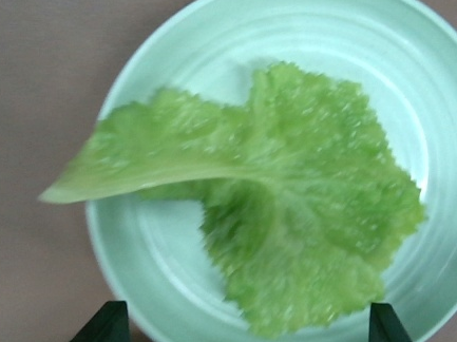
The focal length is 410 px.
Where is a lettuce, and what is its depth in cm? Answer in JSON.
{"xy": [311, 206], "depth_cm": 19.5}
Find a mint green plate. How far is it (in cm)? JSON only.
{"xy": [342, 24], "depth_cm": 18.7}
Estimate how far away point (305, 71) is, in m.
0.195
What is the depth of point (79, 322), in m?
0.213
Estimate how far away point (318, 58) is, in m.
0.195
